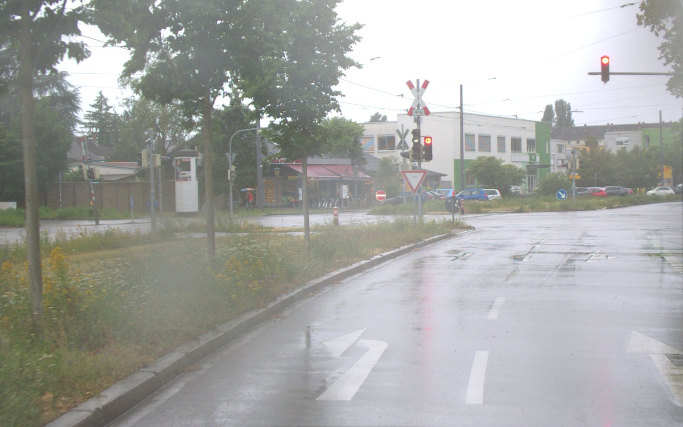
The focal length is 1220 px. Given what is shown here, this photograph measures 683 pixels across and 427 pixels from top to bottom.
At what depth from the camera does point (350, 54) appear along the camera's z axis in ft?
77.7

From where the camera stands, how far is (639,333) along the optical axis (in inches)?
507

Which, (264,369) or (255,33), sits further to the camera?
(255,33)

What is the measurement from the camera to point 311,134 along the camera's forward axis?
2404cm

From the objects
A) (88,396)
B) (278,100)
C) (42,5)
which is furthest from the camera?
(278,100)

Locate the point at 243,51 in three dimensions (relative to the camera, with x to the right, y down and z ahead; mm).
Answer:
(-1338, -2190, 17090)

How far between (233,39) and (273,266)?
11.9 feet

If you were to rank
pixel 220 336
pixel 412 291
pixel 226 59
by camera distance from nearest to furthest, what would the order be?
1. pixel 220 336
2. pixel 226 59
3. pixel 412 291

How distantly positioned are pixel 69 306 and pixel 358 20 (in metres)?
13.8

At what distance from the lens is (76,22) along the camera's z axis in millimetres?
10502

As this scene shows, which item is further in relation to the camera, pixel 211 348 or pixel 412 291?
pixel 412 291

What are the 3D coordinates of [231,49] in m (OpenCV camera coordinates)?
(-1.52, -2.23, 17.16)

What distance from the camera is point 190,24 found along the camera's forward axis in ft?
56.4

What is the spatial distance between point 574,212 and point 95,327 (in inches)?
2324

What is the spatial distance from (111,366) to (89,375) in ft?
1.56

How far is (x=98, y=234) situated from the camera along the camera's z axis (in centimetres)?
3470

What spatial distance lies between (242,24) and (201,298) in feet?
17.3

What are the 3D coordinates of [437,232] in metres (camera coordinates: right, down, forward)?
(2.94, 0.71, 36.64)

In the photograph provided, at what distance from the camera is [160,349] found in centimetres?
1034

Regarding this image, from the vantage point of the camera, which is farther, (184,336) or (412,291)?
(412,291)

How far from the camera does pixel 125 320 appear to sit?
35.2 ft

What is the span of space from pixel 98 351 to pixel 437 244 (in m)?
27.2

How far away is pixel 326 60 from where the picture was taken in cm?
2358
